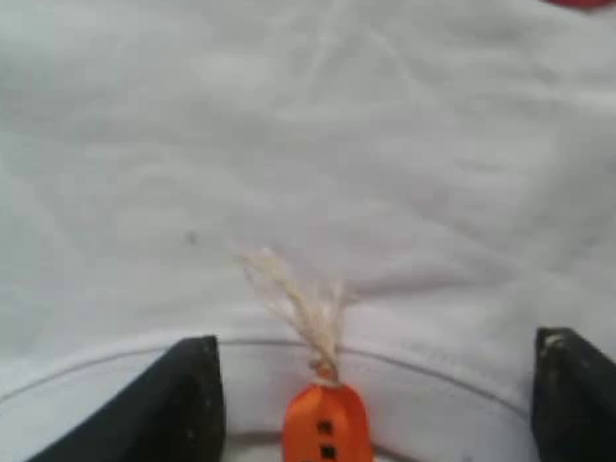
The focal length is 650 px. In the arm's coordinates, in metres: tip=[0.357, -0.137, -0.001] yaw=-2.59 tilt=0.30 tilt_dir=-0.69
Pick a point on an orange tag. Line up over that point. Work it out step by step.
Orange tag: pixel (327, 461)
Where the gripper would land: (383, 353)
Error right in the image ≈ -0.010 m
Error up in the image ≈ -0.016 m
Image right, in the arm's axes = (cos(yaw), sin(yaw)) = (cos(-2.59), sin(-2.59)) = (-0.852, -0.524)
Image up, in the arm's axes = (-sin(yaw), cos(yaw)) = (0.524, -0.852)
Move = error right × image right + error up × image up = -0.010 × (-0.852, -0.524) + (-0.016) × (0.524, -0.852) = (0.000, 0.019) m
Target = tip + move = (0.357, -0.137) + (0.000, 0.019) = (0.357, -0.118) m
Length of the move = √(0.000² + 0.019²) = 0.019 m
Lined up before moving (within 0.02 m)? 0.019 < 0.02, so yes
